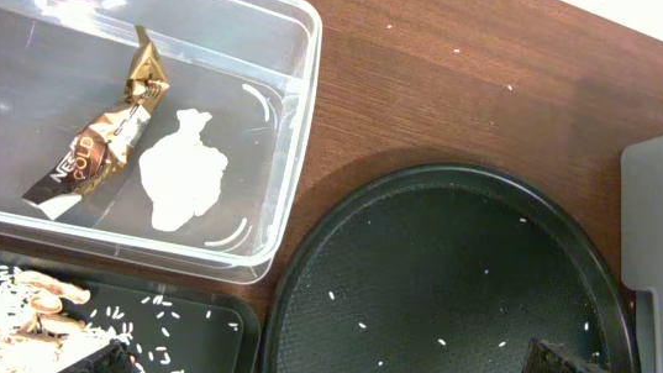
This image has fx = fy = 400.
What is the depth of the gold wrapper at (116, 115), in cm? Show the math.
Physical size ≈ 14.1 cm
Edge pixels: (49, 216), (158, 54)
Apparent size = sqrt((158 - 49)^2 + (216 - 54)^2) = 195 px
Depth = focal length * physical size / apparent size = 400 * 14.1 / 195 = 28.9 cm
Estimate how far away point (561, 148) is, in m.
0.45
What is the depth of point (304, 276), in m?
0.34
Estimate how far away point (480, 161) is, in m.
0.41
